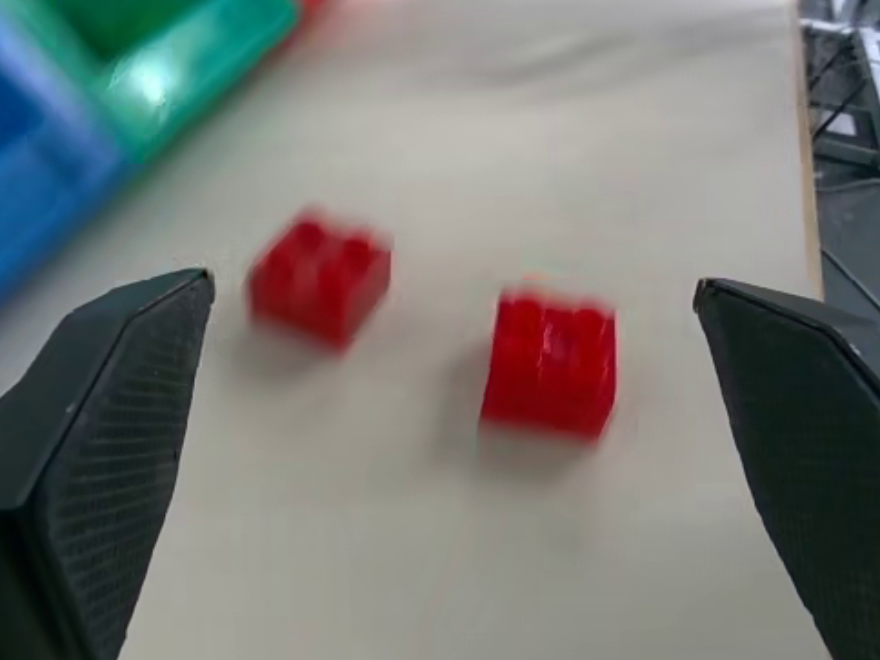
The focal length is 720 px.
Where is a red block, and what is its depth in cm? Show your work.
Pixel: (319, 282)
Edges: (263, 255), (378, 299)
Span in pixels = √((378 - 263)² + (299 - 255)²) = 123 px
Physical span ≈ 3.6 cm
Depth = focal length · physical span / span in pixels = 720 · 3.6 / 123 = 21.1 cm
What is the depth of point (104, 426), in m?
0.07
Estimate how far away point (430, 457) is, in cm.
18.0
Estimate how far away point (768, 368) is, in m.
0.08
